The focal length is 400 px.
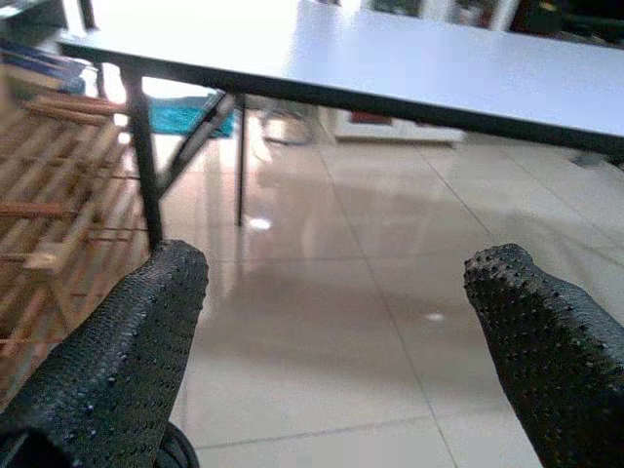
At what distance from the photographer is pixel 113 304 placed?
6.7 centimetres

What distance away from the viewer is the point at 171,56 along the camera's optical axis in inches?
17.07

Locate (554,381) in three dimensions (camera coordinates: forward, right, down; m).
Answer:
(0.069, 0.043, 0.027)

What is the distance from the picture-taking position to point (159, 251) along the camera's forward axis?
87mm

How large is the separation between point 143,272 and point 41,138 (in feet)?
2.718

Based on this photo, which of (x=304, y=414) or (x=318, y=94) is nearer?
(x=318, y=94)

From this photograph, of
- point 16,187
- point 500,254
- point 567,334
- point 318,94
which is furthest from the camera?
point 16,187

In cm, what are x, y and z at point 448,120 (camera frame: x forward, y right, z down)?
(41.1, 14.4, -11.4)

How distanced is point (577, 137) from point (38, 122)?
0.920m

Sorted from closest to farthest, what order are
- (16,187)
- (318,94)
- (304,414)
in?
1. (318,94)
2. (16,187)
3. (304,414)

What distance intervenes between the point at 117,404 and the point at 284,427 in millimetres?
812

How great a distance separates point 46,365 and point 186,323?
0.032 metres

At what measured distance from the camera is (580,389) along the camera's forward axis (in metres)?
0.063

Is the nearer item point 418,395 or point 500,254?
point 500,254

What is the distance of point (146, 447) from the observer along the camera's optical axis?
0.067 meters

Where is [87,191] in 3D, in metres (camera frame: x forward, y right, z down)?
(0.632, -0.360, -0.061)

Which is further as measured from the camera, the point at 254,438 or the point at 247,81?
the point at 254,438

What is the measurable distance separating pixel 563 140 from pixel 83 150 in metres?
0.746

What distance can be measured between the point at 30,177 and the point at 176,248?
0.683m

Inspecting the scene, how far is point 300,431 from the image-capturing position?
778mm

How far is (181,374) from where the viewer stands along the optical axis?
0.273ft

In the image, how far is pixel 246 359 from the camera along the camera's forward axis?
0.887 metres

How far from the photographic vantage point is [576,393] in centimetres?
6.4
